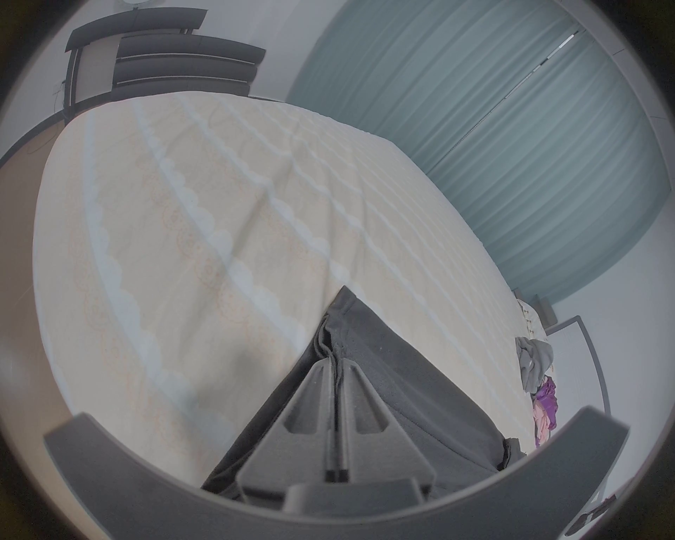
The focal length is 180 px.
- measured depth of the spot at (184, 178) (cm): 12.2
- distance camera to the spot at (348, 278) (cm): 17.3
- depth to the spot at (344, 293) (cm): 15.6
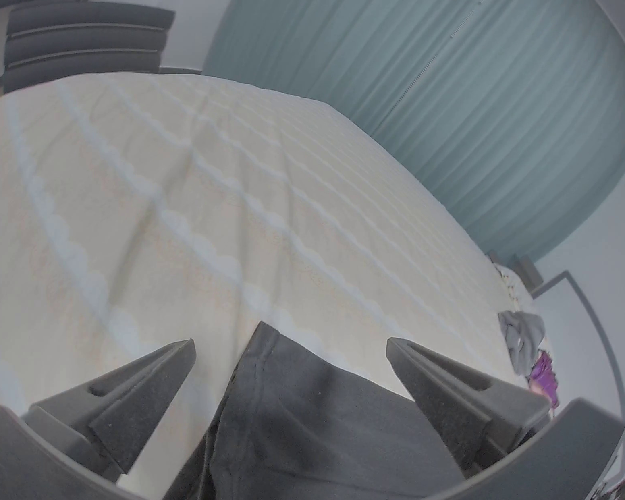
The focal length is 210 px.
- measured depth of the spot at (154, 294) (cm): 10.2
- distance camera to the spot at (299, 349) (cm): 13.4
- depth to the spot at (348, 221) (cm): 29.2
